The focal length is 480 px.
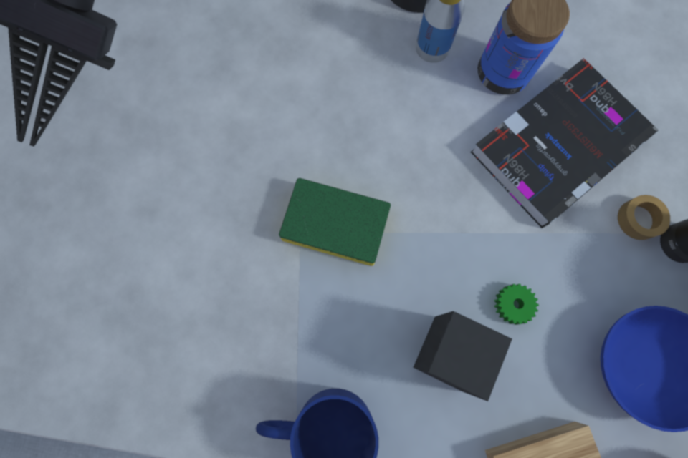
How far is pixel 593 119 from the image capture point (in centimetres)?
56.6

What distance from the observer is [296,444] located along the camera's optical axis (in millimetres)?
455

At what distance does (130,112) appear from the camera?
590mm

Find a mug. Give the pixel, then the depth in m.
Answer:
(328,428), 0.503 m

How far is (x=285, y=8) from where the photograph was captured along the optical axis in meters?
0.626

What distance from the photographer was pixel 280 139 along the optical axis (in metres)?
0.583

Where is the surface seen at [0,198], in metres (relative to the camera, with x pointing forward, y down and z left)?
(0.563, -0.035, 0.400)

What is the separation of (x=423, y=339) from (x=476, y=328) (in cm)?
9.8

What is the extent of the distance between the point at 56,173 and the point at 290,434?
1.330ft

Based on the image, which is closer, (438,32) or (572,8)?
(438,32)

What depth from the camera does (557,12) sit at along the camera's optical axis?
0.491 metres

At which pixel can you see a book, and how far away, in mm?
(563,142), 558 mm

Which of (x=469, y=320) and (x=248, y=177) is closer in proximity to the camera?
(x=469, y=320)

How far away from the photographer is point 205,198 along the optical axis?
1.853ft

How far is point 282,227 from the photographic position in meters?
0.531

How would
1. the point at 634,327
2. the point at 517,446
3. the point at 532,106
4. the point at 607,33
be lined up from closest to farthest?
the point at 517,446 < the point at 634,327 < the point at 532,106 < the point at 607,33

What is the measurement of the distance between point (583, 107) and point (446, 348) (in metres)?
0.340

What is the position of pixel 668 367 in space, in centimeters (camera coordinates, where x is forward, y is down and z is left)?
(52.0, 14.9, -34.8)

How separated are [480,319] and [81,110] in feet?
1.750
